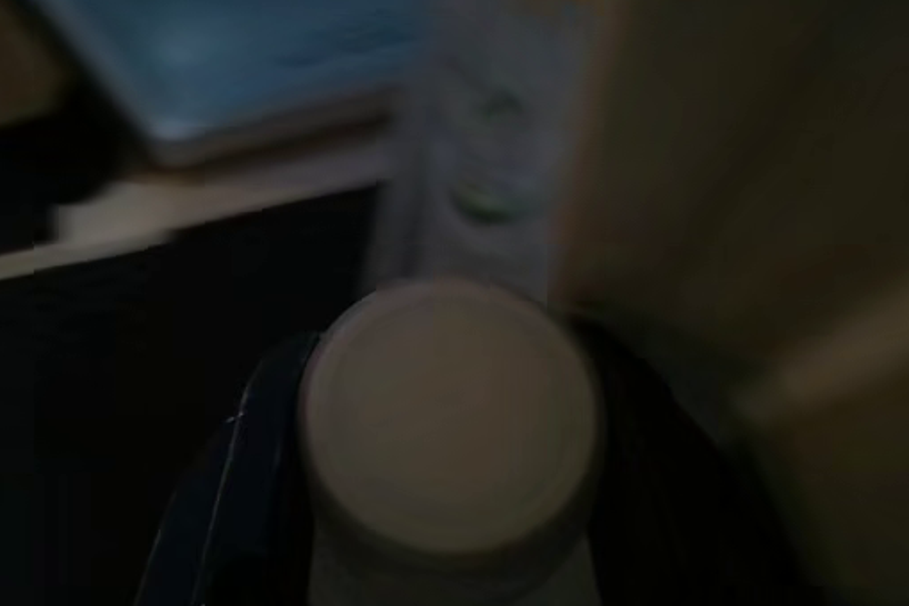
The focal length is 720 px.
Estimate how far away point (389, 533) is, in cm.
7.2
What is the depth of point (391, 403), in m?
0.078
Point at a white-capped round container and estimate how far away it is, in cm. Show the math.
Position in the image: (453, 412)
Endpoints: (305, 461), (597, 461)
Apparent size = 597 - 305 = 292 px
True size ~ 3.0 cm
Depth = focal length * true size / apparent size = 720 * 3.0 / 292 = 7.4 cm
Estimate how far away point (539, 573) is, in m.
0.074
